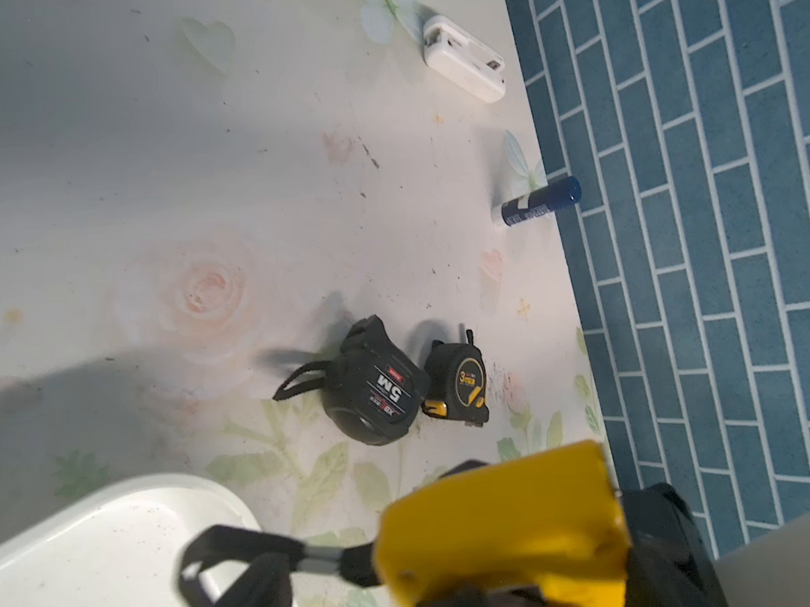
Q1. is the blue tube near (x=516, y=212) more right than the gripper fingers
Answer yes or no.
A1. Yes.

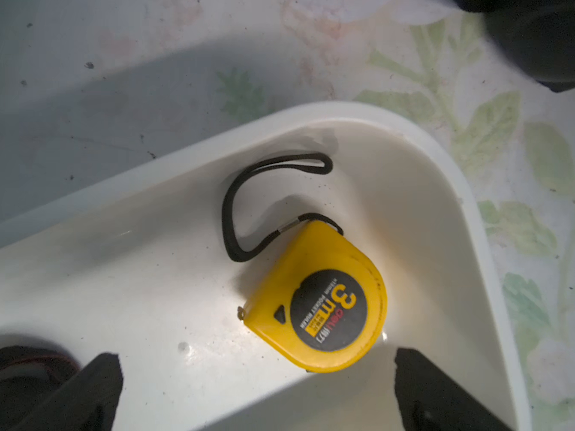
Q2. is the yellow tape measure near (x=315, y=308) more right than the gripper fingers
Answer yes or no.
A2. Yes.

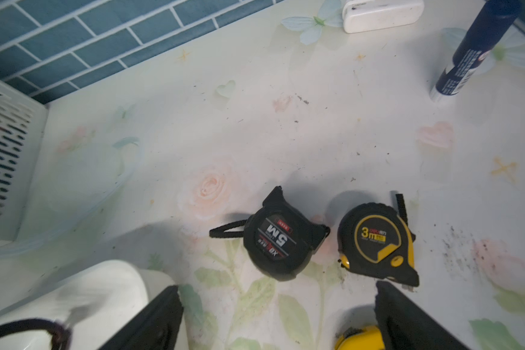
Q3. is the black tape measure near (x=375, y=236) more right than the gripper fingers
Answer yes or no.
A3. Yes.

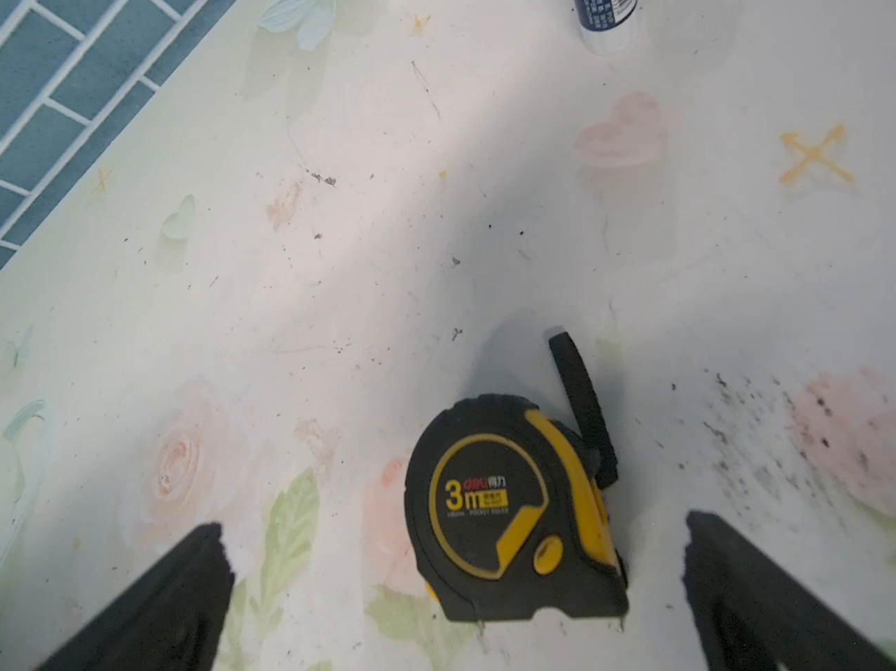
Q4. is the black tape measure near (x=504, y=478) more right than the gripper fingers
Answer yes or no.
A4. Yes.

